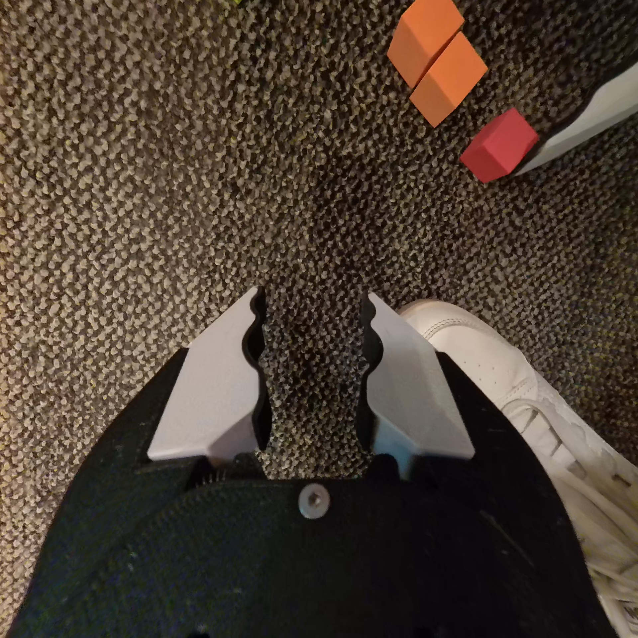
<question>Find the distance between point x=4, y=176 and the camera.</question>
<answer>The depth is 15.7 cm.</answer>
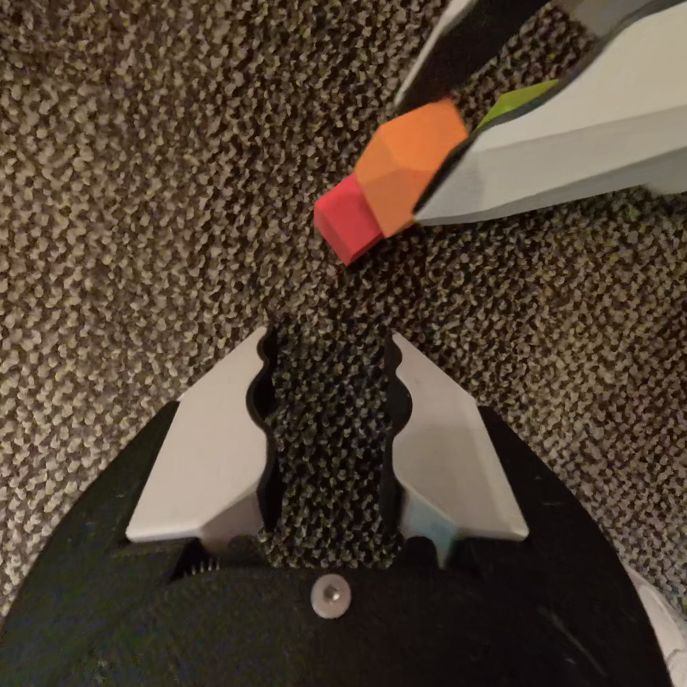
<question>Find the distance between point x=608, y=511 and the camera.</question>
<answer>The depth is 17.8 cm.</answer>
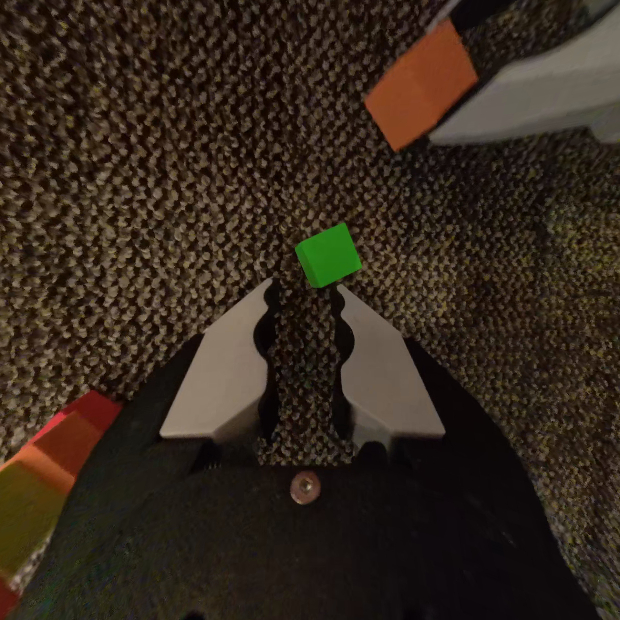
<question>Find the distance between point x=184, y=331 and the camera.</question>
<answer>The depth is 14.6 cm.</answer>
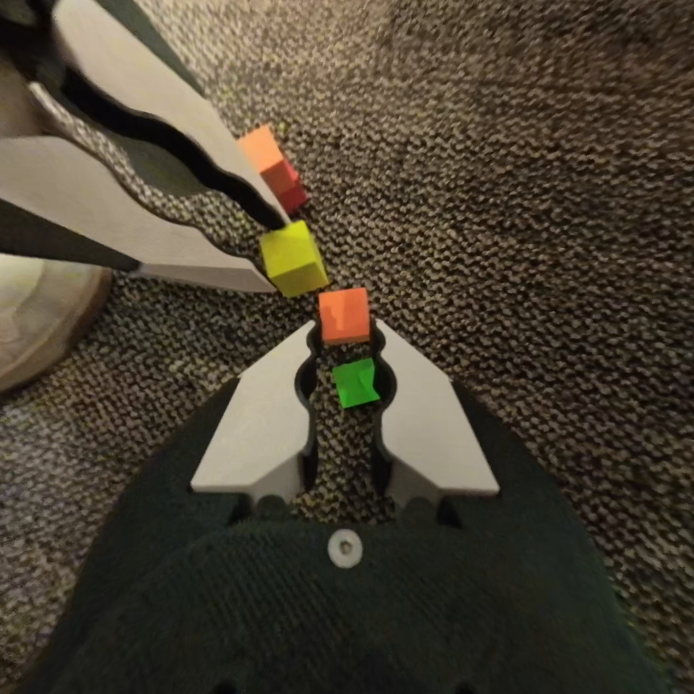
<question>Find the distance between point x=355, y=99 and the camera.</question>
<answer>The depth is 22.8 cm.</answer>
